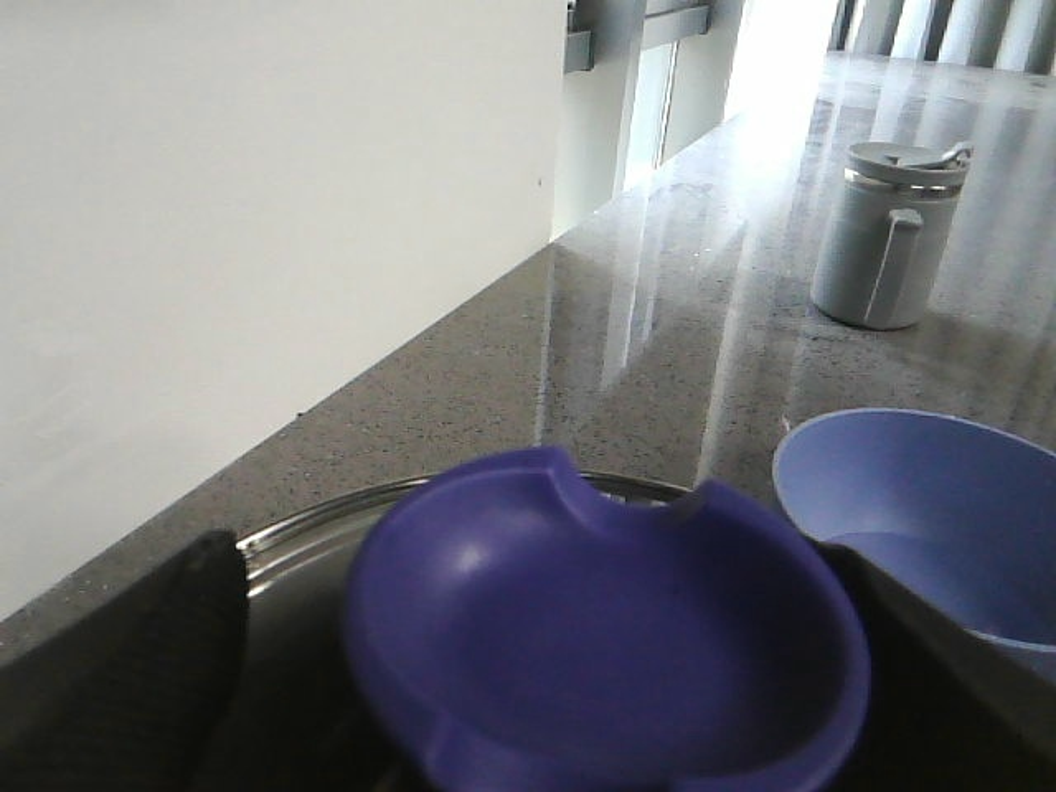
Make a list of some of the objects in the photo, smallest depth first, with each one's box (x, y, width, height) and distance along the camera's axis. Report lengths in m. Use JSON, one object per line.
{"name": "blue bowl", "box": [343, 449, 527, 343], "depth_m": 0.103}
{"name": "blue bowl", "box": [774, 409, 282, 347], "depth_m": 0.382}
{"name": "silver metal mug", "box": [812, 142, 160, 188], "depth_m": 0.576}

